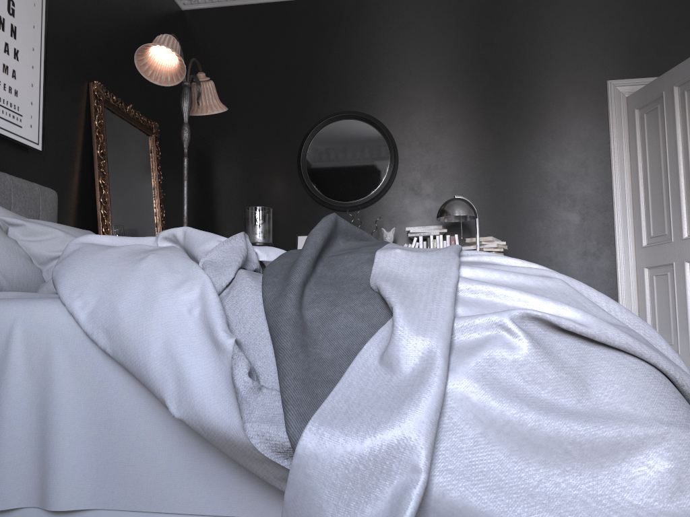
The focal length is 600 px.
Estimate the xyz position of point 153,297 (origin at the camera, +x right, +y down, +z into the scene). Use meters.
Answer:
(-0.47, 0.07, 1.48)

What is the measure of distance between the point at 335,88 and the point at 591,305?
14.9ft

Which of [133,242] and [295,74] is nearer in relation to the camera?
[133,242]

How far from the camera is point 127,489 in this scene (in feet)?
4.91

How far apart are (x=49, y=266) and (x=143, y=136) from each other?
2.44 metres

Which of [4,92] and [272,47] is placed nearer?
[4,92]

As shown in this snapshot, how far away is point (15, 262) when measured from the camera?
2.19m

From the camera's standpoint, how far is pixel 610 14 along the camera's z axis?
5.21 metres

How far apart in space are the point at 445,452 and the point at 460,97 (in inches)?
186

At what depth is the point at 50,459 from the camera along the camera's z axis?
1510 millimetres

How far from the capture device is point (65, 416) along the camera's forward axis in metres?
1.52

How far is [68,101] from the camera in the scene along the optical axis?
3.90 m

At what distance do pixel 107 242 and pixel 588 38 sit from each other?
480cm

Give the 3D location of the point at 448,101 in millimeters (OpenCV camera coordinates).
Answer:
(927, -1511, 5355)

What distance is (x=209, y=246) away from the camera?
1742 mm

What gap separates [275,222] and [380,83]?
1593mm

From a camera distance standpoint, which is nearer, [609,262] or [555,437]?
[555,437]

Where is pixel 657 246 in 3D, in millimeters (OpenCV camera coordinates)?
(2478, -193, 4731)

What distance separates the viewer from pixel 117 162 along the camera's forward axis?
172 inches

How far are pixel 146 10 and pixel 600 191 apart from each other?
13.6ft

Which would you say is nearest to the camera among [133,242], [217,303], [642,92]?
[217,303]

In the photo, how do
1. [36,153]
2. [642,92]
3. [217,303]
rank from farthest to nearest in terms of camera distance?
[642,92] > [36,153] > [217,303]

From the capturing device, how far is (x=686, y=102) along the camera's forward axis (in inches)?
174
